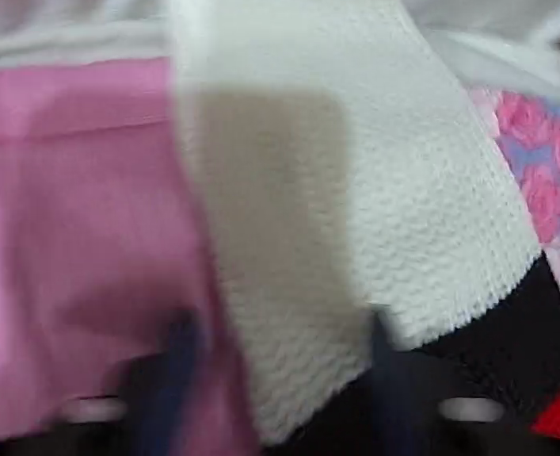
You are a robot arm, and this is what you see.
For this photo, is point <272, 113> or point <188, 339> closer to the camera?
It looks like point <188, 339> is nearer.
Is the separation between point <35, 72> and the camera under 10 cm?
no
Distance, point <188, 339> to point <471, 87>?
Estimated: 16.2 cm.
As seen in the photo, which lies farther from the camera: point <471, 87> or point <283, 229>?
Point <471, 87> is farther.
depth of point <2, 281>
Roughly 10.8 cm.
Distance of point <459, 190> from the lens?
That's 15.9 cm.
